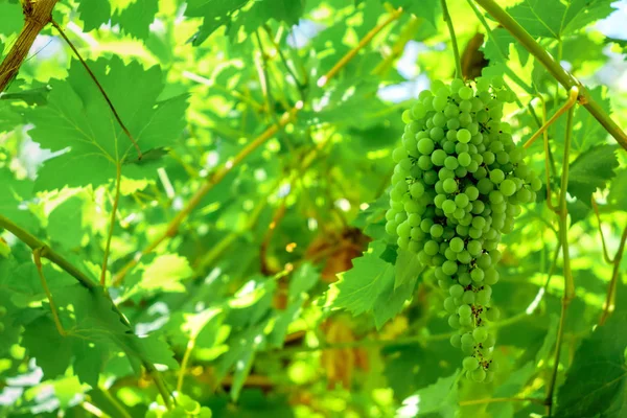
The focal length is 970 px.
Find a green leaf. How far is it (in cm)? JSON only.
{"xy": [99, 123], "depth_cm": 90.4}
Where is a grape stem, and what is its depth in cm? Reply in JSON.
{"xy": [565, 259], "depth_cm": 80.9}
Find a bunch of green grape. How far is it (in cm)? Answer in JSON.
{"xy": [461, 202], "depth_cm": 68.5}
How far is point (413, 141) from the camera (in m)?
0.718
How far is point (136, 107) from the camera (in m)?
0.900
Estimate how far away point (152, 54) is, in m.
1.190
